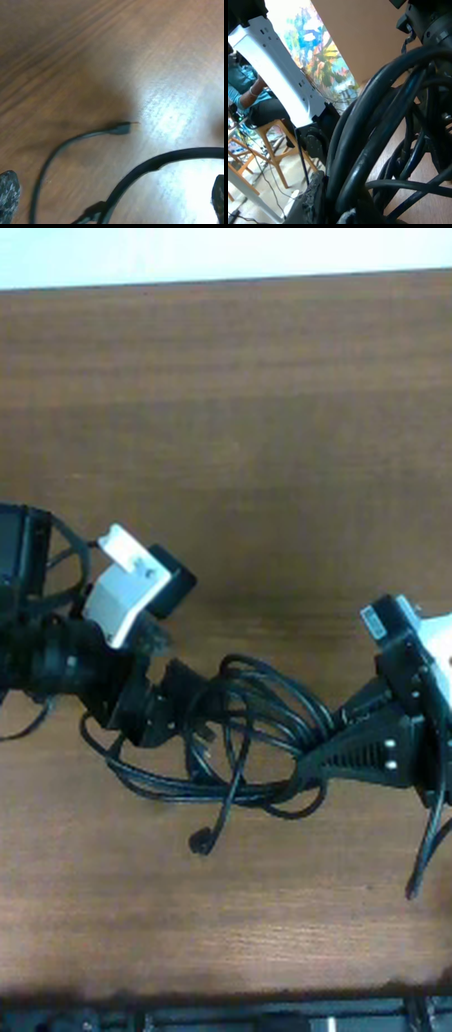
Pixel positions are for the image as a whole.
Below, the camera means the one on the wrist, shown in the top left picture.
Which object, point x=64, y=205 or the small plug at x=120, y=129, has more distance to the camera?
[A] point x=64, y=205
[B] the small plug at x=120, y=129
[B] the small plug at x=120, y=129
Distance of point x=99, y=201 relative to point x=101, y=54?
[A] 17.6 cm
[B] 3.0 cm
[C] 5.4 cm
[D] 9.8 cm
[A] 17.6 cm
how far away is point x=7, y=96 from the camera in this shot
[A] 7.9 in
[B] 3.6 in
[A] 7.9 in
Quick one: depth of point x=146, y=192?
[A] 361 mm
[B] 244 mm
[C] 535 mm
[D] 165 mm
[B] 244 mm
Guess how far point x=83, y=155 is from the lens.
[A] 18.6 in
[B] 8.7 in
[B] 8.7 in
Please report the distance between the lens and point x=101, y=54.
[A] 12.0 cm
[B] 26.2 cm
[B] 26.2 cm
